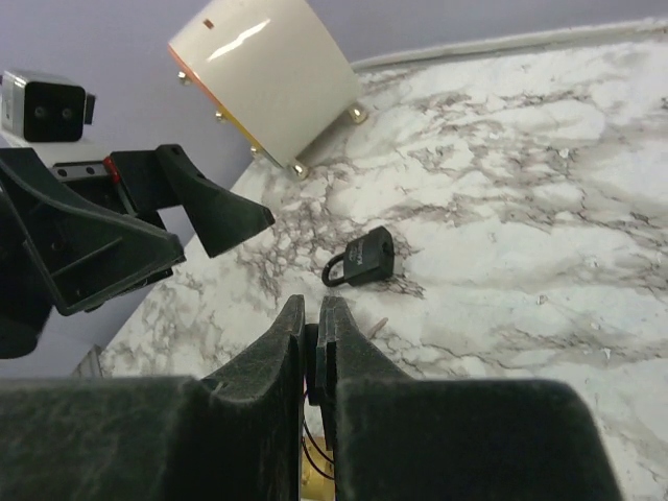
Which of the two, the spot at pixel (486, 321) or the spot at pixel (410, 257), is further from the camera?
the spot at pixel (410, 257)
What's farther from the viewpoint: the spot at pixel (408, 447) or the spot at pixel (25, 42)?
the spot at pixel (25, 42)
Camera-wise, the spot at pixel (593, 104) or the spot at pixel (438, 376), which is closer?
the spot at pixel (438, 376)
What's the length of the vector from the spot at pixel (25, 42) to the spot at pixel (593, 104)? A rough figure will do.
77 cm
Measure the straight-line distance from the spot at pixel (410, 257) to the spot at pixel (486, 321). A rough figure will do.
11 cm
Report the point-to-point distance between the spot at pixel (438, 376) and the spot at pixel (408, 447). A rough figure will do.
32 cm
Tell me the distance from the camera to the spot at pixel (479, 306). A rough figure will do.
34 cm
